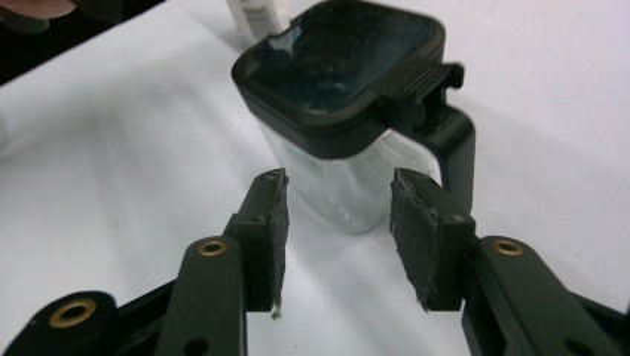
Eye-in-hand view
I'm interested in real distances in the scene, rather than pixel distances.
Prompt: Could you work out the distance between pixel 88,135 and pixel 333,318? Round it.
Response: About 28 cm apart.

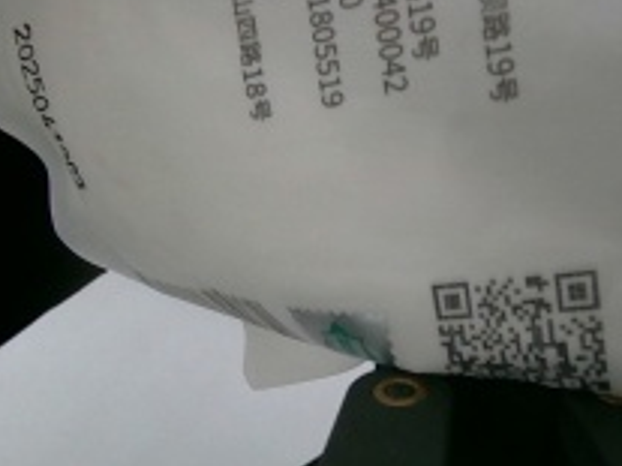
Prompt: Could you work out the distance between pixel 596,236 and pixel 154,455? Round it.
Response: About 23 cm apart.

